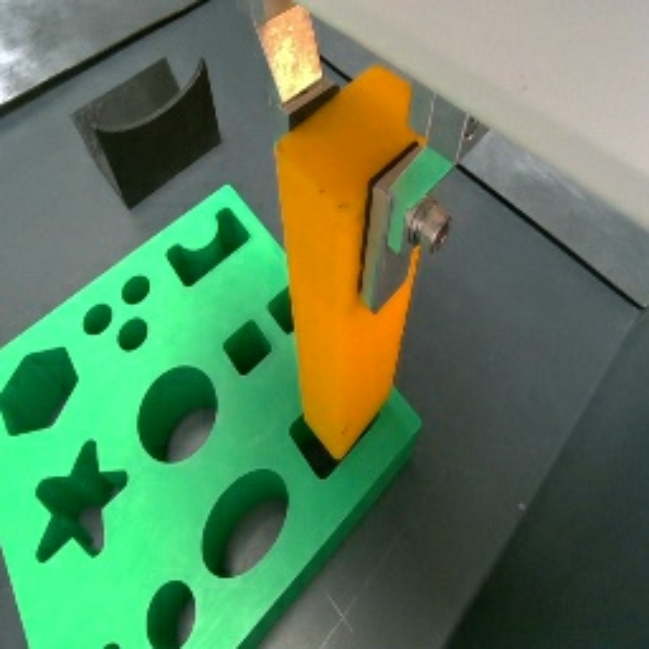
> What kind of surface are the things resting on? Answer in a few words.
A flat, dark grey surface
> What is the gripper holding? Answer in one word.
Block
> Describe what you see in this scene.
A gripper holds a tall orange block with its lower end at a hole in a green board. The board has holes of many shapes, including a star, a hexagon, circles and ovals. A black piece with a curved cutout stands on the dark grey surface behind it.
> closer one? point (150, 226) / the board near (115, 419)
the board near (115, 419)
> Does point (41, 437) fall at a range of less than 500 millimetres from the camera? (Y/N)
Y
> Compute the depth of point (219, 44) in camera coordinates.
about 549 millimetres
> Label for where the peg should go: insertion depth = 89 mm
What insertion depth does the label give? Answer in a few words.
89 mm
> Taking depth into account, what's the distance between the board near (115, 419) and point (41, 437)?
about 47 millimetres
